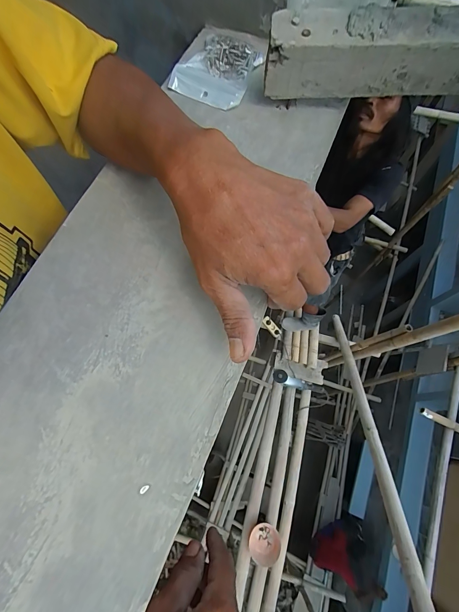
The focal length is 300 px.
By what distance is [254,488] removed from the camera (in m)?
1.915

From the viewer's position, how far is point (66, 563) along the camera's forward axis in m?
0.192

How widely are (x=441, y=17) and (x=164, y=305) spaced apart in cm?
33.6

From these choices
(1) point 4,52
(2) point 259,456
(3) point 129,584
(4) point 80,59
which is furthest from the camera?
(2) point 259,456

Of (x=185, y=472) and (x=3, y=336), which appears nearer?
(x=185, y=472)

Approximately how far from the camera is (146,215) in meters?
0.284

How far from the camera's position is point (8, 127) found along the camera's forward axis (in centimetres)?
23.8

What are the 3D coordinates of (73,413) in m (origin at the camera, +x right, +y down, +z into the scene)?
(-0.114, 0.079, 0.223)

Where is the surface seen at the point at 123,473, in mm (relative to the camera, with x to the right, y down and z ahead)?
(-73, 115, 209)

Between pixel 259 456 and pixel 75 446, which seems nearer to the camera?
pixel 75 446

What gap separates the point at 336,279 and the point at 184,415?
5.039 ft

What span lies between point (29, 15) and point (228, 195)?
0.216m

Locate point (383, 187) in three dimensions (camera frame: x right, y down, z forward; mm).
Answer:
(496, -379, 958)

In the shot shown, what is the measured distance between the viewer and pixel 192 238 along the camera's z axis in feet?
0.649

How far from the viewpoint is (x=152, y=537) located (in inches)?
7.71

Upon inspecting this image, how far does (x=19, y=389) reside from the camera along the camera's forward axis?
0.753 feet

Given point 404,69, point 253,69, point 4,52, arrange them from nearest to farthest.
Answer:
point 4,52 → point 404,69 → point 253,69

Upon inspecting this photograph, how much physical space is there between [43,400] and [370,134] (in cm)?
116.6

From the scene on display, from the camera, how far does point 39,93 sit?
0.233 meters

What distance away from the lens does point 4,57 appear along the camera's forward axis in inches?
8.27

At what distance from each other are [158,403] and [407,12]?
38.4 centimetres

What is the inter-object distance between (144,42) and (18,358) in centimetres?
46.1
